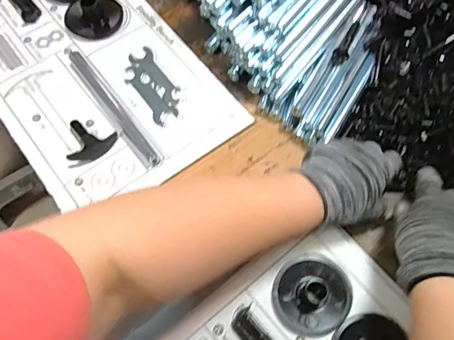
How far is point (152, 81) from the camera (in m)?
0.48
